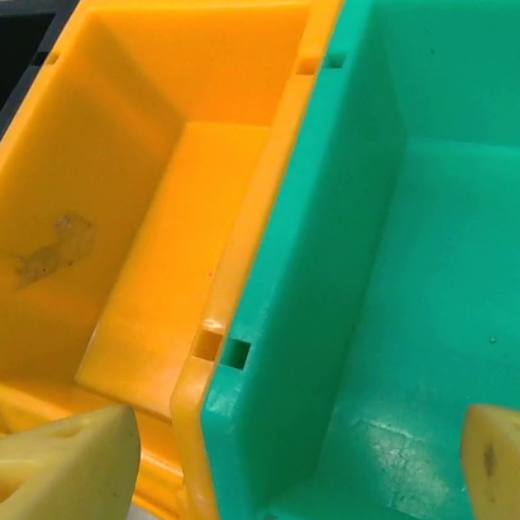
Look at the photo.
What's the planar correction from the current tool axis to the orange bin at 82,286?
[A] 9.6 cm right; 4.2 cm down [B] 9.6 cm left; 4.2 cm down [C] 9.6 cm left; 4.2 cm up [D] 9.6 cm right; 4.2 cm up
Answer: B
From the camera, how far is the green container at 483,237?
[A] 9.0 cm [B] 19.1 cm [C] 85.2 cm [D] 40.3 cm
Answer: B
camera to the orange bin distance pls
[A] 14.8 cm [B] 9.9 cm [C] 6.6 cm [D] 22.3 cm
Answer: D
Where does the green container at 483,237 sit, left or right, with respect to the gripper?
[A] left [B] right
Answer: B
